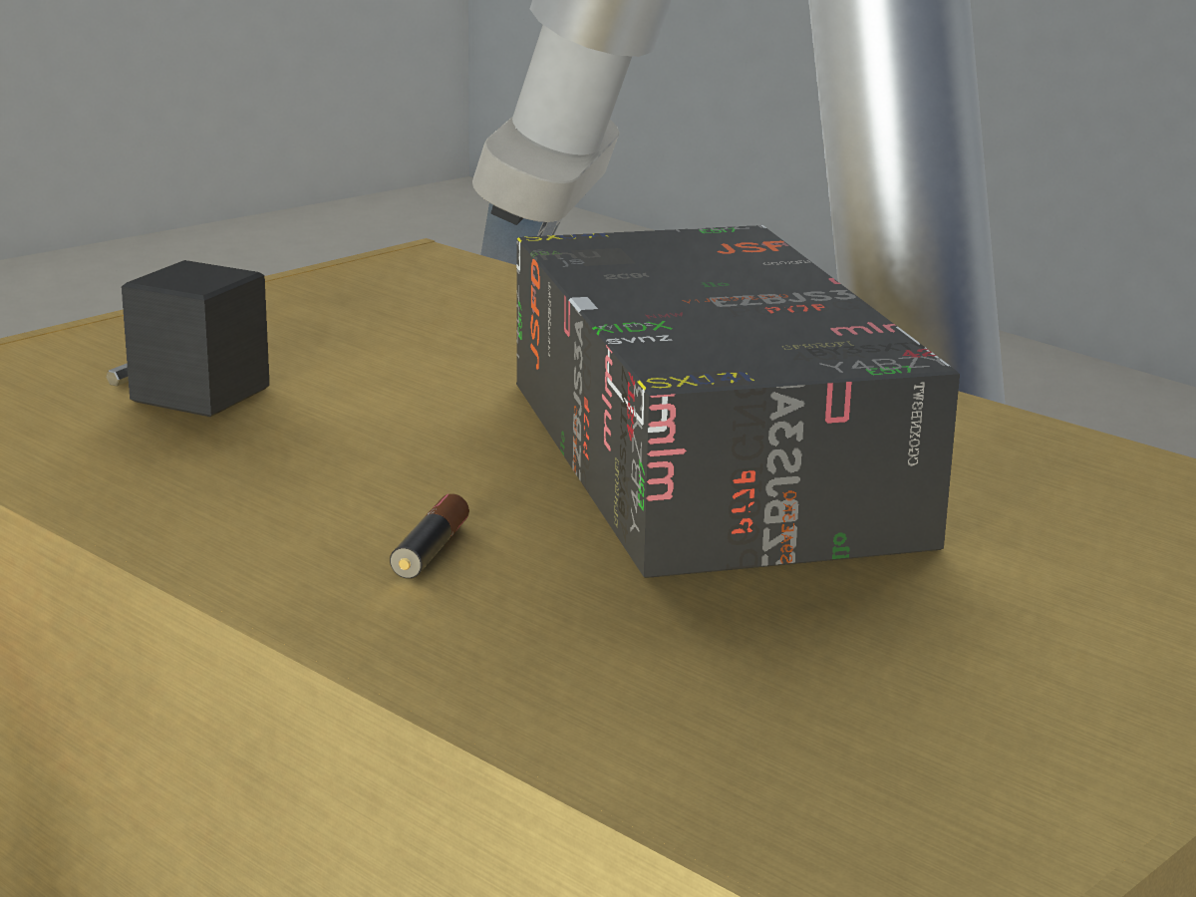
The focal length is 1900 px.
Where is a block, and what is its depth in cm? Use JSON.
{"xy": [195, 337], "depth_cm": 68.7}
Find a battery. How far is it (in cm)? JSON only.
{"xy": [429, 536], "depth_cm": 57.8}
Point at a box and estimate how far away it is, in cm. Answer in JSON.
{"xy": [732, 400], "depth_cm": 56.0}
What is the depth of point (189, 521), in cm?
60.9
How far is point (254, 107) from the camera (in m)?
4.568
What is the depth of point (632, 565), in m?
0.584
